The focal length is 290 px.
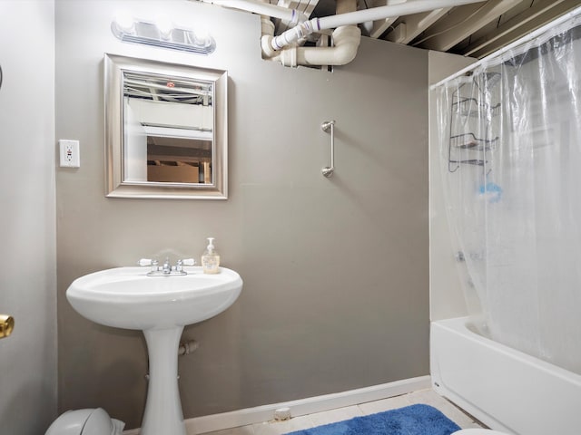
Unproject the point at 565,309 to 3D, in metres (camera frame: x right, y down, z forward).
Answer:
(1.21, 0.41, 1.26)

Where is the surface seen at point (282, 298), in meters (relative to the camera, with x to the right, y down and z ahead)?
(-0.04, 0.44, 1.55)

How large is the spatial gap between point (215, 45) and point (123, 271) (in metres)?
1.16

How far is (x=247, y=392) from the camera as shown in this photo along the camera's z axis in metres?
1.49

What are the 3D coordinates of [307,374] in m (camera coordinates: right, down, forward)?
(0.09, 0.88, 1.59)

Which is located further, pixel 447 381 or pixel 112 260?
pixel 447 381

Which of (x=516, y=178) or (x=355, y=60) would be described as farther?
(x=355, y=60)

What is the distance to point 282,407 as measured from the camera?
154cm

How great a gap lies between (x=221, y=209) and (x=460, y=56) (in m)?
1.90

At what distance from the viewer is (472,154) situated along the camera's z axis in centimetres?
166

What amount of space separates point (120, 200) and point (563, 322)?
207cm

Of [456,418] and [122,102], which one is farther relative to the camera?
[456,418]

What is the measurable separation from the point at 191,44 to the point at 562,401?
7.34 feet

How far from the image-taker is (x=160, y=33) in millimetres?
1303

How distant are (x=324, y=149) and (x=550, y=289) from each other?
127 cm

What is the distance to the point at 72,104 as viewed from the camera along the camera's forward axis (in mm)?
1245

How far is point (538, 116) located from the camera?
4.32 ft

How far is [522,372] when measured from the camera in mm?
1302

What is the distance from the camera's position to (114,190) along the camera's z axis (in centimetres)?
129

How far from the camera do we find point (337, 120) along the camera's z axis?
5.38ft

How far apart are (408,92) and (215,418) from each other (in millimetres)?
2144
